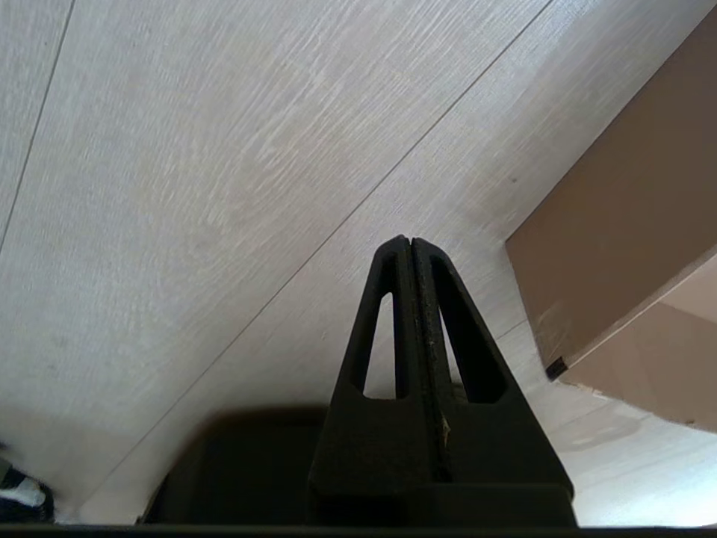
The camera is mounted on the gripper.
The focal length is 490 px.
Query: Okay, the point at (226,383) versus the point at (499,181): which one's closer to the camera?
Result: The point at (499,181)
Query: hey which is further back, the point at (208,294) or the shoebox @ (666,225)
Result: The point at (208,294)
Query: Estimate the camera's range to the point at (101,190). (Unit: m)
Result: 0.348 m
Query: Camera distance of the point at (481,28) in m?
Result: 0.271 m
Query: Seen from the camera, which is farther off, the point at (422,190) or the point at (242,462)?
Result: The point at (242,462)
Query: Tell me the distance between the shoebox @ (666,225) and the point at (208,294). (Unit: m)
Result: 0.341 m
